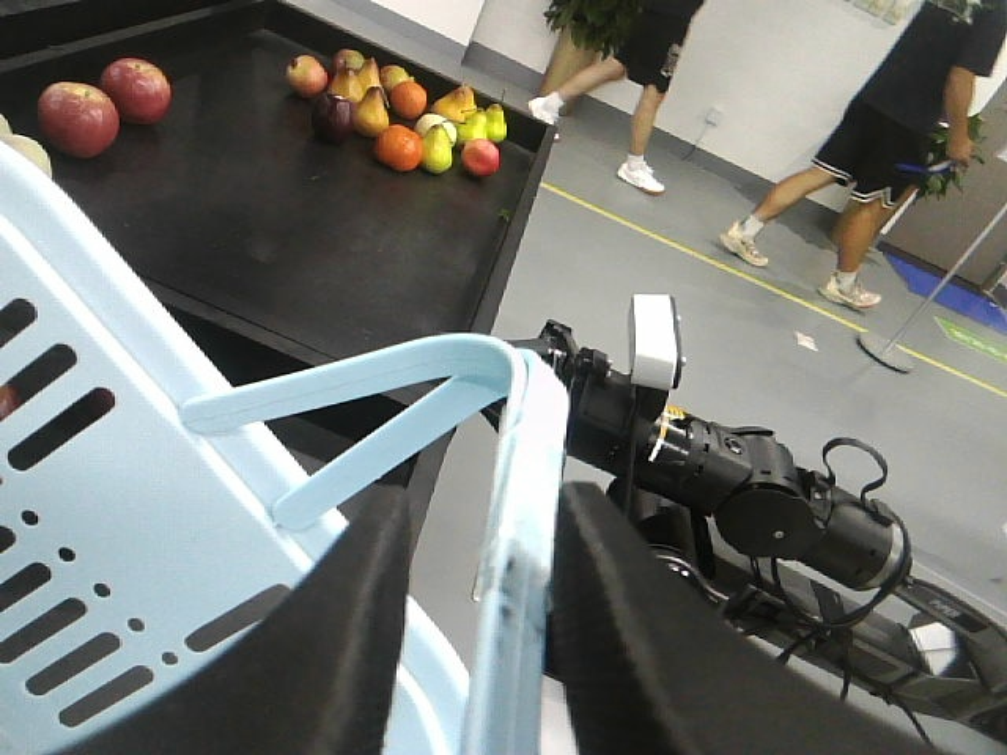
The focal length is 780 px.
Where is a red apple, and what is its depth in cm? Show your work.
Pixel: (79, 117)
Endpoints: (78, 82), (78, 156)
Span in pixels = 156 - 82 = 74 px
Actual span: about 9.6 cm
Depth = focal length * actual span / span in pixels = 780 * 9.6 / 74 = 101.2 cm
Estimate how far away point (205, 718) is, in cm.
6.2
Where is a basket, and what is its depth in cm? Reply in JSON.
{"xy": [162, 522], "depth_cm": 24.1}
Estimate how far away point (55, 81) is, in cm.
114.1
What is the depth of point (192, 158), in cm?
117.5
